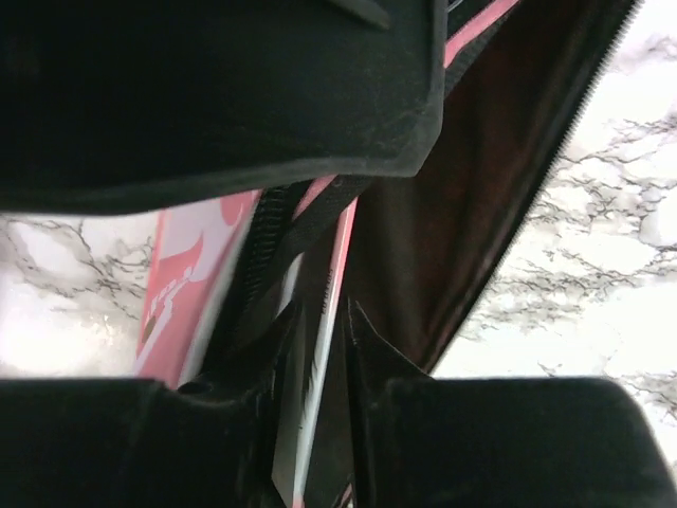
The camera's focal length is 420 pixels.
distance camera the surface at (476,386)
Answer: 0.034 m
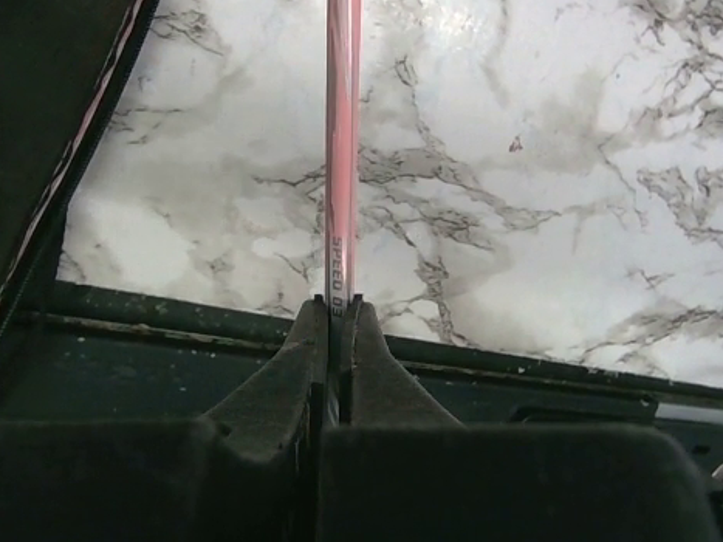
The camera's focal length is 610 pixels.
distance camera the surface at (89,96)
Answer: 0.221 m
